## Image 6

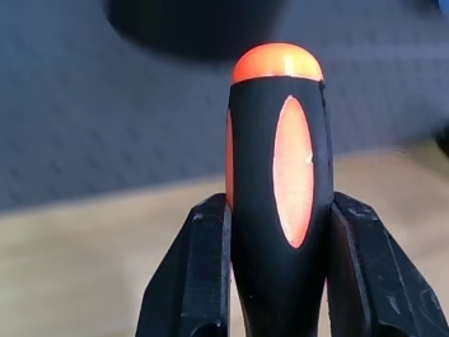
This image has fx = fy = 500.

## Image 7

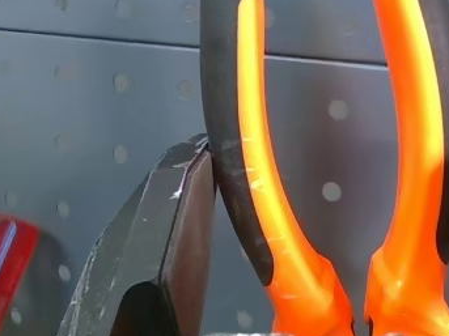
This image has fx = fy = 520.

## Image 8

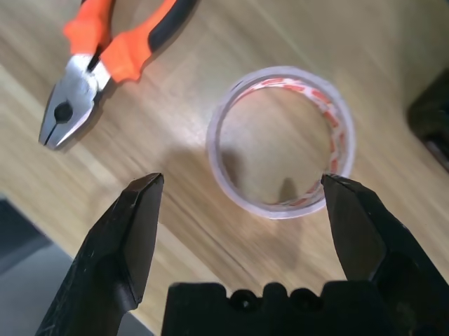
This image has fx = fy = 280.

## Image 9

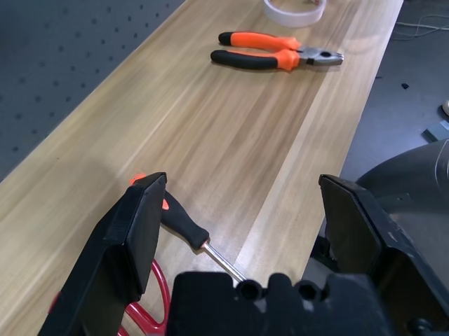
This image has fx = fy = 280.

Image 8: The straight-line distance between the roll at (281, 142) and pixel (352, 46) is 8 centimeters.
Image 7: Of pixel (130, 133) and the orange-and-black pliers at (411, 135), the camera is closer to the orange-and-black pliers at (411, 135).
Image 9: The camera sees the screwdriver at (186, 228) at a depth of 23 centimeters.
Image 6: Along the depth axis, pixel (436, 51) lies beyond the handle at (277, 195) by 30 centimeters.
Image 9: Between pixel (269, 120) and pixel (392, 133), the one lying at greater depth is pixel (392, 133).
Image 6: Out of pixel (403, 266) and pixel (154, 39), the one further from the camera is pixel (154, 39).
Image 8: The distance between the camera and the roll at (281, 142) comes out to 17 centimeters.
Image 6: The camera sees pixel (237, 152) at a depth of 12 centimeters.
